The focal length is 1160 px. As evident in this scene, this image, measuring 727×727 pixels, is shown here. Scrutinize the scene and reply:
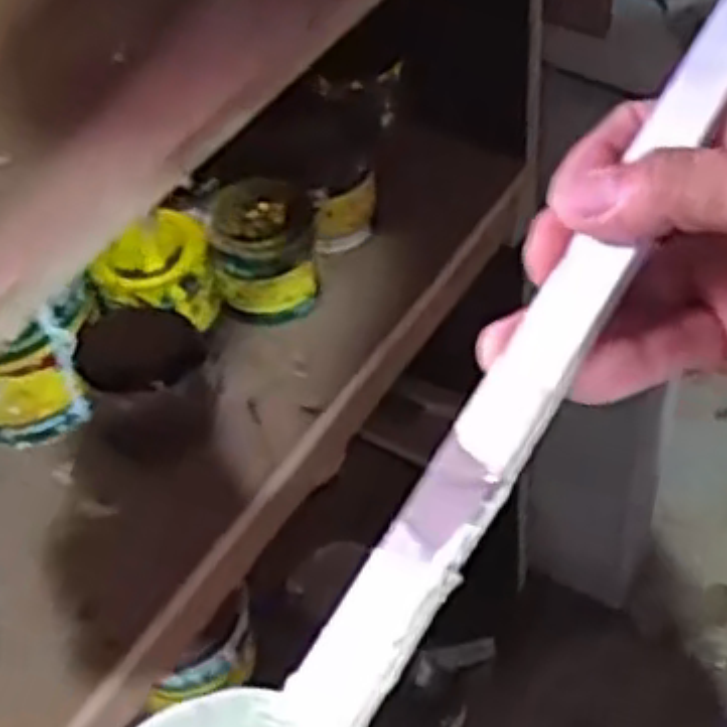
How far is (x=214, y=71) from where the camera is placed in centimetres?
51.5

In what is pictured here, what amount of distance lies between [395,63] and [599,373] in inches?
21.39

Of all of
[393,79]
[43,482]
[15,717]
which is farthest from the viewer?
[393,79]

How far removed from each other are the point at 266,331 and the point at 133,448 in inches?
5.37

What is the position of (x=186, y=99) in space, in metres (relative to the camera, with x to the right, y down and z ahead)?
(-0.077, -0.115, 0.506)

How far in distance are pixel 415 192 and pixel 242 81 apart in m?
0.403

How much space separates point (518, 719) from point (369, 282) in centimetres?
67.5

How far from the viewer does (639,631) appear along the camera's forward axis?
4.774 ft

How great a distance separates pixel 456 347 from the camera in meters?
1.163

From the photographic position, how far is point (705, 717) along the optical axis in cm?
140.7

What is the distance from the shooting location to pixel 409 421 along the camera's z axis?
1181 millimetres

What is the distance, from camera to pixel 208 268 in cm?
77.2

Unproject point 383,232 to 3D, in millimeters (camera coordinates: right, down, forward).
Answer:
(16, -103, 905)

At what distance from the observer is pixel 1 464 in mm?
762

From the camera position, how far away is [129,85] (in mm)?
506

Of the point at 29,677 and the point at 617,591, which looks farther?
the point at 617,591

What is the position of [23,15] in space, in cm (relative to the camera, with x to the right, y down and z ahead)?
(-14.1, -14.5, 48.6)

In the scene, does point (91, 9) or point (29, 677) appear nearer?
point (91, 9)

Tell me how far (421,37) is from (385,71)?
4.0cm

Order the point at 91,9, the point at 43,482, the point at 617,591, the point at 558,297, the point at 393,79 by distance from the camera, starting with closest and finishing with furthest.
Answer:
the point at 558,297
the point at 91,9
the point at 43,482
the point at 393,79
the point at 617,591

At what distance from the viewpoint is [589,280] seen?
0.329m

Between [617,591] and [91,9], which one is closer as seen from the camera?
[91,9]

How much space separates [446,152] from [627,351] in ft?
1.926
